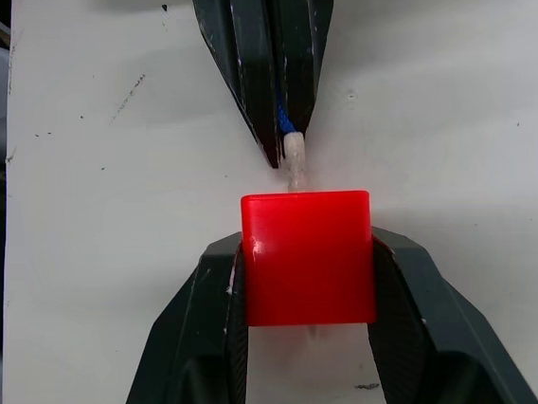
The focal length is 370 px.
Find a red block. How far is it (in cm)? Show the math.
Location: (307, 256)
Opposite edges: (305, 192), (311, 323)
Span in the image = √((311 - 305)² + (323 - 192)²) = 131 px
Physical span ≈ 2.9 cm
Depth = focal length · physical span / span in the image = 370 · 2.9 / 131 = 8.2 cm
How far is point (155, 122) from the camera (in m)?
0.12
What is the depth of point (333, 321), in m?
0.08
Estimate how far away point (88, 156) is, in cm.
11.8
